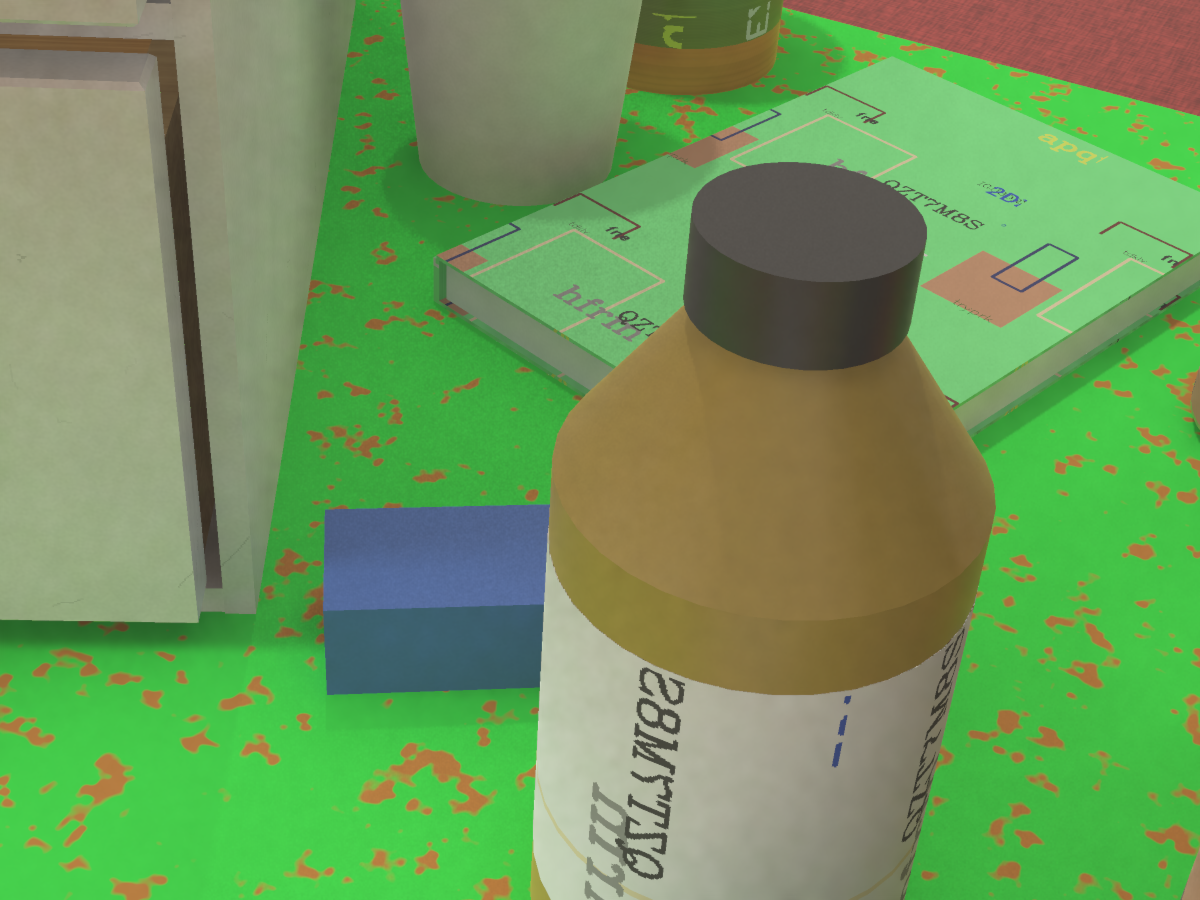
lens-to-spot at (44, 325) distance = 31 cm
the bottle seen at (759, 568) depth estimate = 24 cm
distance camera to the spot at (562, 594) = 26 cm
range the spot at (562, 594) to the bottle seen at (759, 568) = 3 cm
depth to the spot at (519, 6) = 46 cm
